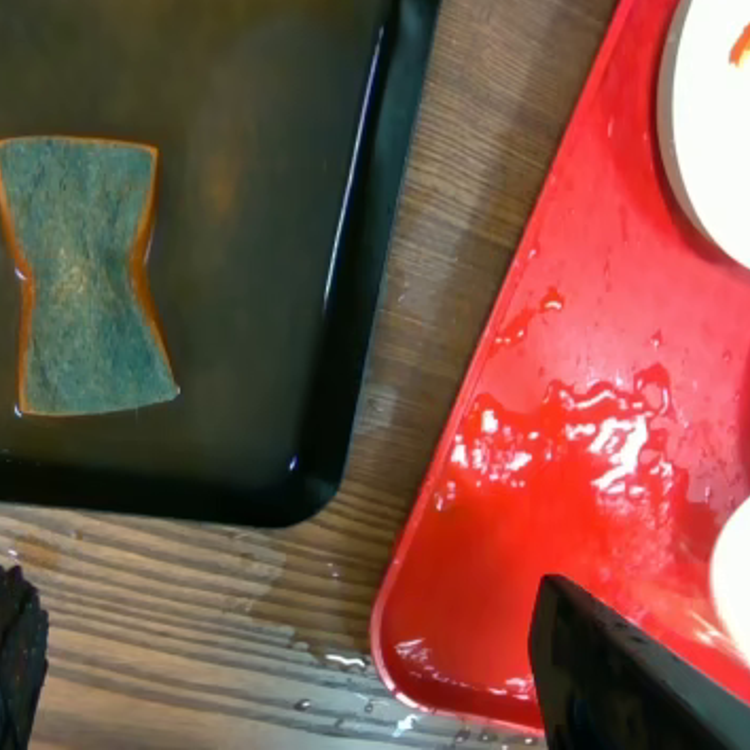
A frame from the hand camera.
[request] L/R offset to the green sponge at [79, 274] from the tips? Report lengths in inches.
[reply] 2.7 in left
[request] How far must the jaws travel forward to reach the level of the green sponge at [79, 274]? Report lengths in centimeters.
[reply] approximately 14.9 cm
